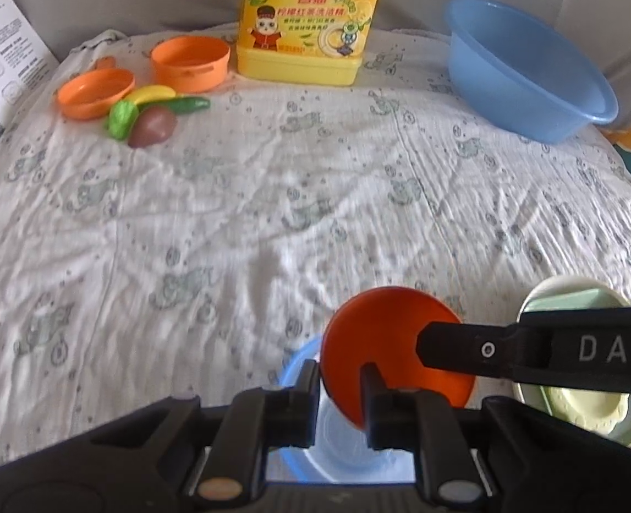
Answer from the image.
Query: How far off is the point at (613, 107) from whoever took this picture? I need it in m. Return JSON.
Result: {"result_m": 0.420}
Query: The point at (497, 286): more than 0.66 metres from the lens or not? Return JSON.
Result: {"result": false}
Query: Can you tell how far the point at (536, 342) is from the camera? I need it in m. Return JSON.
Result: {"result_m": 0.089}
Query: Which object lies further away from the lens, the point at (82, 238) or the point at (80, 41)? Return JSON.
Result: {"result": "point at (80, 41)"}
